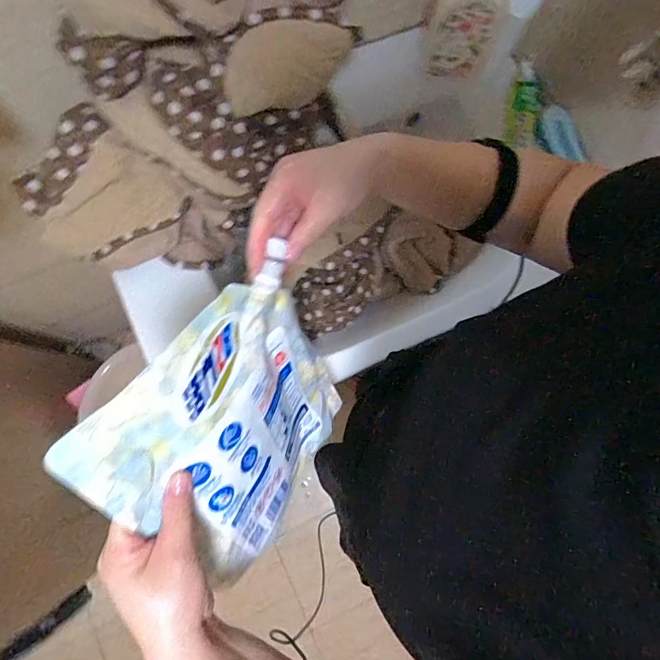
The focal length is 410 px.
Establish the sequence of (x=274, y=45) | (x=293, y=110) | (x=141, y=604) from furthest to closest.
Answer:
1. (x=293, y=110)
2. (x=274, y=45)
3. (x=141, y=604)

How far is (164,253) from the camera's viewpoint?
0.64 m

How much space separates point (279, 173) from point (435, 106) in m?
0.60

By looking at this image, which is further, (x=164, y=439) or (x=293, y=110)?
(x=293, y=110)

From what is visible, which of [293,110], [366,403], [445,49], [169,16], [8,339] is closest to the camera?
[169,16]

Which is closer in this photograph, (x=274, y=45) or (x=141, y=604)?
(x=141, y=604)

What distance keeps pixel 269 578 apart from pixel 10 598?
0.83 metres

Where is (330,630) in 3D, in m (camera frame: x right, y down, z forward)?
(0.003, 0.973, 1.336)

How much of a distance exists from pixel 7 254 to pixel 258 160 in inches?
26.83

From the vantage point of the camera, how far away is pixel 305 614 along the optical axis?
1334 millimetres

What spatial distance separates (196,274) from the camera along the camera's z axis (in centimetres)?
66.1

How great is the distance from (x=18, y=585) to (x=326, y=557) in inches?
37.33

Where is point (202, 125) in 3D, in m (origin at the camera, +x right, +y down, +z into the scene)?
(-0.153, -0.245, 0.495)

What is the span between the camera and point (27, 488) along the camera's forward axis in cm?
82.3

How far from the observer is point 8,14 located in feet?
1.57

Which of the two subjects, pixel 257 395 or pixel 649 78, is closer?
pixel 257 395

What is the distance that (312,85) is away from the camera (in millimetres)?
508

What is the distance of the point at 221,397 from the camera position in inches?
12.69

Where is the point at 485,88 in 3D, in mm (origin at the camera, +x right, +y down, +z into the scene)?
(285, -441, 755)

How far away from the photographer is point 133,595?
273mm

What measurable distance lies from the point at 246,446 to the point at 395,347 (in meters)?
0.35

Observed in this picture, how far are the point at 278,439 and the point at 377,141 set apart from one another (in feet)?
0.98

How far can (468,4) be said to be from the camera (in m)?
0.60
